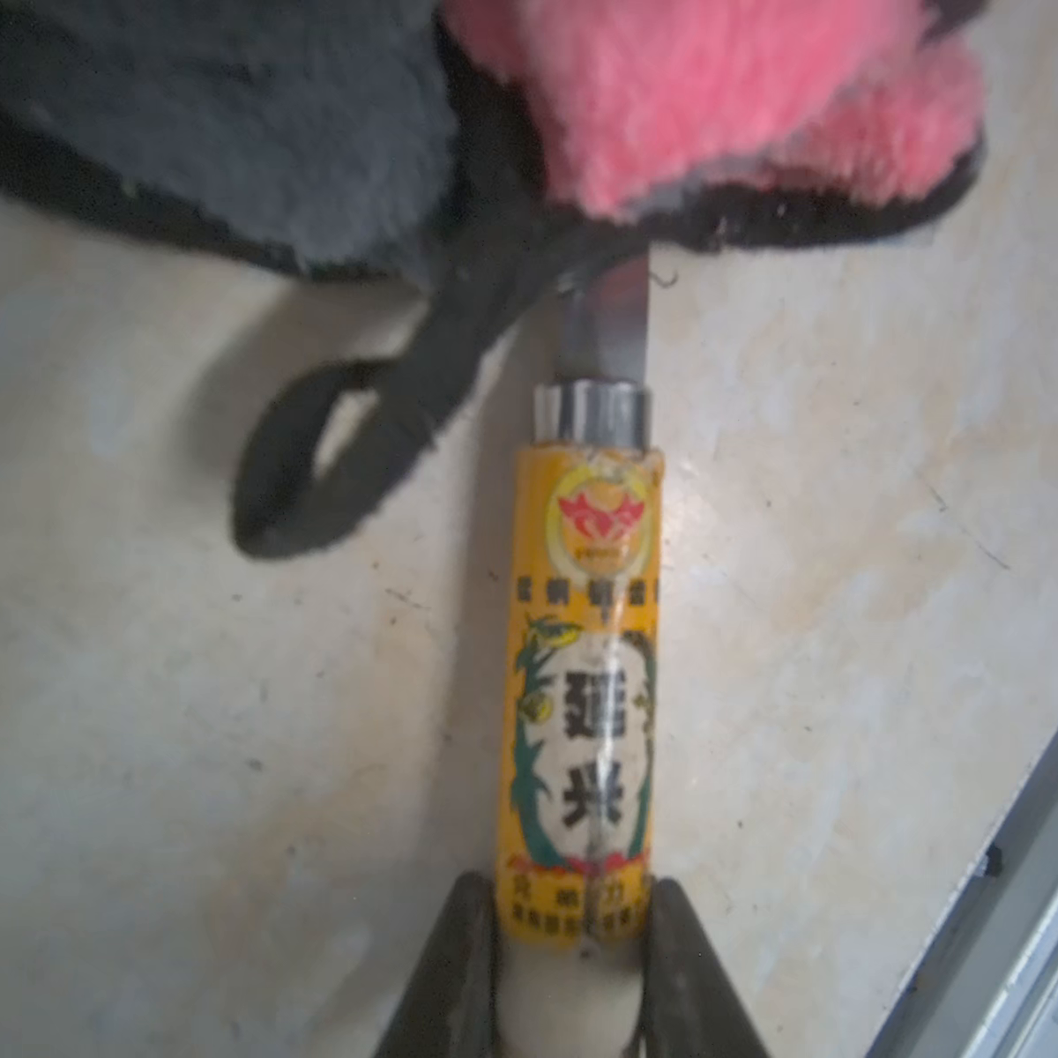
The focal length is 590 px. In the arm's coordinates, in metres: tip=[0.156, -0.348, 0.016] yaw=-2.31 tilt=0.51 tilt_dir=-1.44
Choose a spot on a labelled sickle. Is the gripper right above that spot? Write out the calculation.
Labelled sickle: pixel (585, 696)
Spot straight below the gripper: (550, 894)
Offset right in the image ≈ -0.002 m
Offset up in the image ≈ 0.035 m
Image right, in the arm's axes = (cos(yaw), sin(yaw)) = (cos(-2.31), sin(-2.31)) = (-0.674, -0.739)
Image up, in the arm's axes = (-sin(yaw), cos(yaw)) = (0.739, -0.674)
Move = offset right × image right + offset up × image up = -0.002 × (-0.674, -0.739) + 0.035 × (0.739, -0.674) = (0.027, -0.022) m
Target = tip + move = (0.156, -0.348) + (0.027, -0.022) = (0.183, -0.370) m
Distance to move = √(0.027² + (-0.022)²) = 0.035 m
Lined up (within 0.02 m)? 0.035 ≥ 0.02, so no
